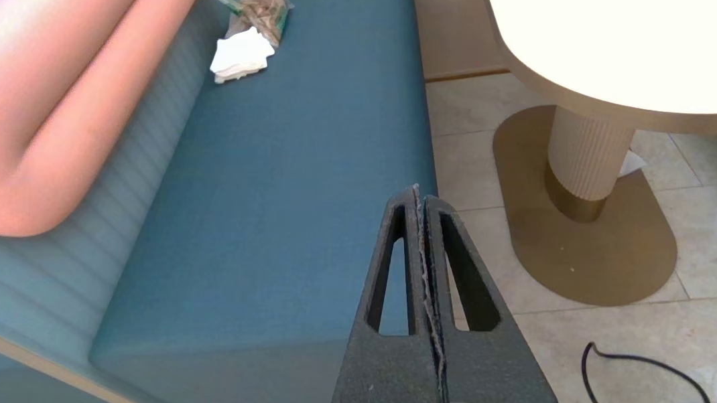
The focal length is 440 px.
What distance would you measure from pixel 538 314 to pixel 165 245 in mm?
808

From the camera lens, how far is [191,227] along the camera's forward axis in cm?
73.7

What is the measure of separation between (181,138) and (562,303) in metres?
0.92

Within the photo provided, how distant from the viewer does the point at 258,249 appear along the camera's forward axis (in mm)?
676

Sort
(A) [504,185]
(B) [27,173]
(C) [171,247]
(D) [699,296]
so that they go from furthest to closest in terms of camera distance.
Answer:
(A) [504,185] > (D) [699,296] > (C) [171,247] > (B) [27,173]

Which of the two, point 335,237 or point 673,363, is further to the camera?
point 673,363

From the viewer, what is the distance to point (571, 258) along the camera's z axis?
1.06m

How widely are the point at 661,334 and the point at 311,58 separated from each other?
992 millimetres

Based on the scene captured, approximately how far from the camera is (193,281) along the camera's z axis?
0.66 metres

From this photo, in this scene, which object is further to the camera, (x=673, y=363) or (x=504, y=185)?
(x=504, y=185)

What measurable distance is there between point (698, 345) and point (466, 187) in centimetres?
67.0

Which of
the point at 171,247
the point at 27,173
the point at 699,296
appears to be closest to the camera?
the point at 27,173

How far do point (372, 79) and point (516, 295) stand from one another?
610mm

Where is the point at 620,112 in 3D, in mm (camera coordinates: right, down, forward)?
(209, -71, 341)

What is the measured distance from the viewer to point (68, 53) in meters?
0.64

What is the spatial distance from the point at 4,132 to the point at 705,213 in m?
1.43

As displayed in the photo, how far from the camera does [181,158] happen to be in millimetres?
871

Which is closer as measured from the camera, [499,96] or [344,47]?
[344,47]

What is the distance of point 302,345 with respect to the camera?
56.5 centimetres

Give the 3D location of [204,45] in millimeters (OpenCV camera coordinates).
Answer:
(-366, -372, 1073)

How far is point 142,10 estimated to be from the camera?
82.4cm

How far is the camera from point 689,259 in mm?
1019

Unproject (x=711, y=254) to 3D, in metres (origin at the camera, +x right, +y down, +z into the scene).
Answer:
(0.862, 0.129, 1.016)
